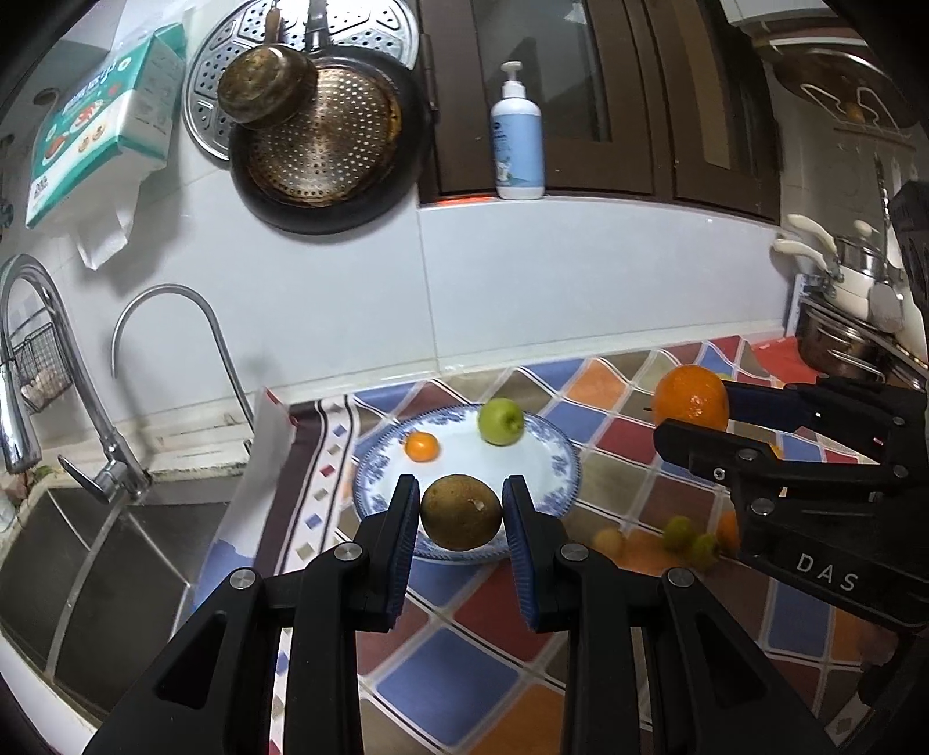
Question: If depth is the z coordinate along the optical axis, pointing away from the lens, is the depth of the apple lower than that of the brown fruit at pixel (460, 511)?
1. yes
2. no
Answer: 2

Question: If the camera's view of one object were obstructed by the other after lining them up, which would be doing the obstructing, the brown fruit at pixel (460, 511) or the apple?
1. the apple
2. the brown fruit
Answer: 2

